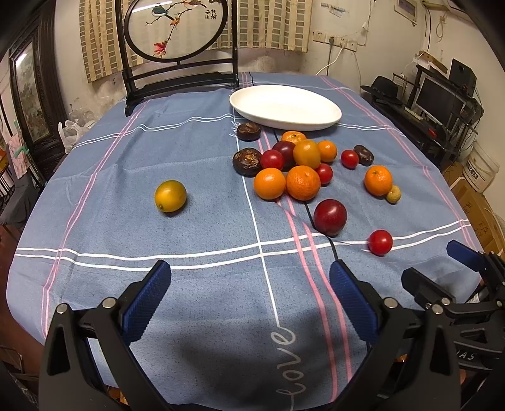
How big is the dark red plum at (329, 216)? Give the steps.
Real size ≈ 3.9 cm
Edges: (321, 233), (338, 200)
Apparent size = √((338 − 321)² + (233 − 200)²) = 37 px
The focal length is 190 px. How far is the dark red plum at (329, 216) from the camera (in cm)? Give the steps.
Distance = focal length × real size ÷ apparent size = 190 × 3.9 ÷ 37 = 20.0 cm
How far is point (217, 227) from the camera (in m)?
0.212
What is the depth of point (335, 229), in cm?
19.0
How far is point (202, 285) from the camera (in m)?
0.168
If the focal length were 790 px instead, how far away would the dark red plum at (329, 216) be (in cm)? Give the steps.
Distance = focal length × real size ÷ apparent size = 790 × 3.9 ÷ 37 = 83.3 cm
